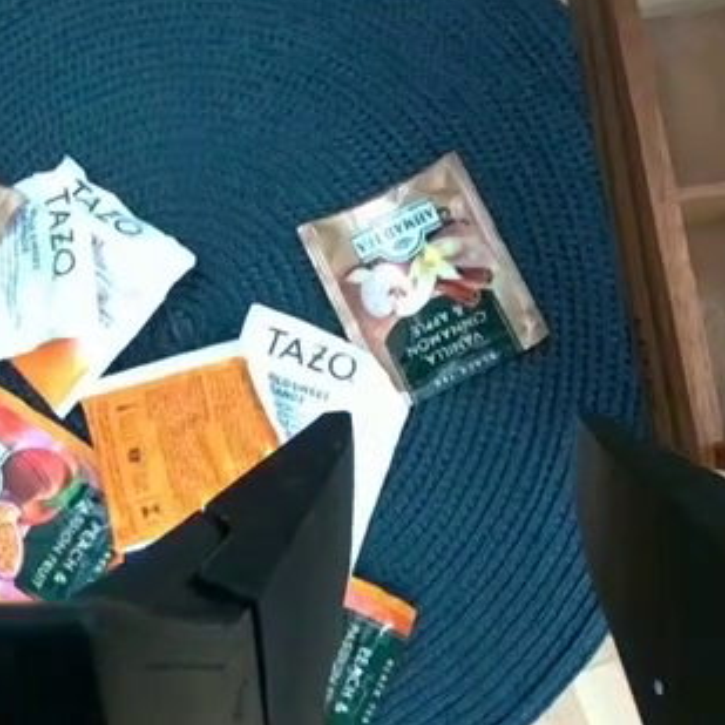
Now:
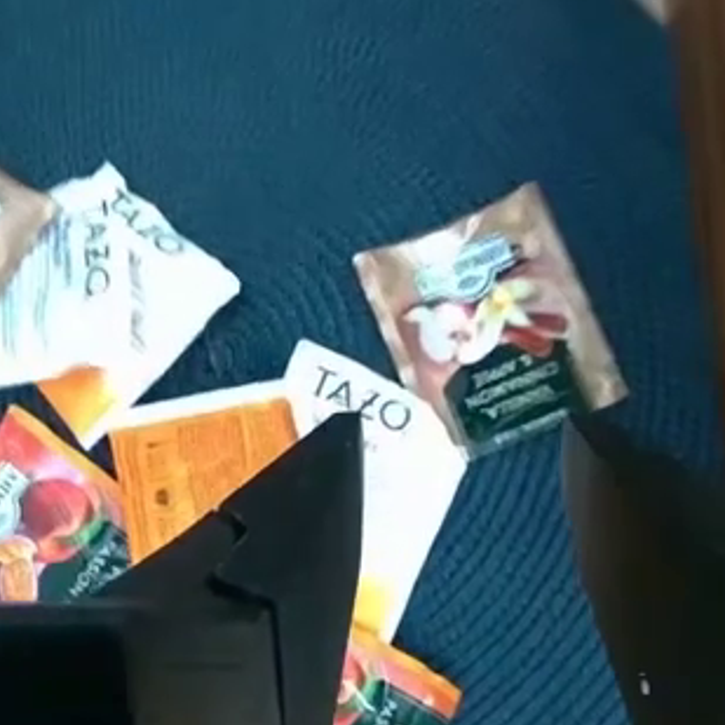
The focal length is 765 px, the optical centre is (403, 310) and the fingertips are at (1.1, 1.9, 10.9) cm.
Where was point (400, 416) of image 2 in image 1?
[347, 367]
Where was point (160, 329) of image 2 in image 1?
[125, 304]
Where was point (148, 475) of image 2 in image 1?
[120, 435]
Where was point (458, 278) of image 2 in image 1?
[393, 240]
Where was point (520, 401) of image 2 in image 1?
[454, 347]
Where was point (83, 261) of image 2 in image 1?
[49, 246]
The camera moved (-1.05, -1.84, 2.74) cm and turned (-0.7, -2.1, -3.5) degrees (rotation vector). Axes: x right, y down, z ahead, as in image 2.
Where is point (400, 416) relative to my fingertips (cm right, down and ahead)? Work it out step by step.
Same point in image 1: (347, 367)
Lens distortion: small
With the camera's turn undone = (347, 367) rotated by (0.7, 2.1, 3.5) degrees = (372, 355)
Shift in y = 355 - 416 = -61 px
Pixels from centre = 355 - 310 = 45 px
Depth = (focal length * move down - pixels from centre * move ahead) / shift = (765 * (-1.84) - 45 * 2.74) / (-61) = (-1407.6 - 123.3) / (-61) = -1530.9 / (-61) = 25.1 cm
Right of the camera = (x - centre x) * depth / focal length = (400 - 403) * 25.1 / 765 = -0.1 cm
Down from the camera = (y - centre y) * depth / focal length = (416 - 310) * 25.1 / 765 = 3.5 cm
Offset = (right, down, depth) - fingertips = (-0.1, 3.5, 25.1) - (1.1, 1.9, 10.9) = (-1.2, 1.6, 14.2) cm
If I closed now, would that point be between the fingertips? no
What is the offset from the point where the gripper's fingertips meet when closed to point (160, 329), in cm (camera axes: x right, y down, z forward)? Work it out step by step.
Same point in image 1: (125, 304)
Lens distortion: small
With the camera's turn undone = (125, 304) rotated by (0.7, 2.1, 3.5) degrees = (157, 279)
Shift in y = 279 - 329 = -50 px
Pixels from centre = 279 - 310 = -31 px
Depth = (focal length * move down - pixels from centre * move ahead) / shift = (765 * (-1.84) - (-31) * 2.74) / (-50) = (-1407.6 - (-84.94)) / (-50) = -1322.66 / (-50) = 26.5 cm
Right of the camera = (x - centre x) * depth / focal length = (160 - 403) * 26.5 / 765 = -8.4 cm
Down from the camera = (y - centre y) * depth / focal length = (329 - 310) * 26.5 / 765 = 0.7 cm
Offset = (right, down, depth) - fingertips = (-8.4, 0.7, 26.5) - (1.1, 1.9, 10.9) = (-9.5, -1.2, 15.6) cm
If I closed now, would that point be between the fingertips? no
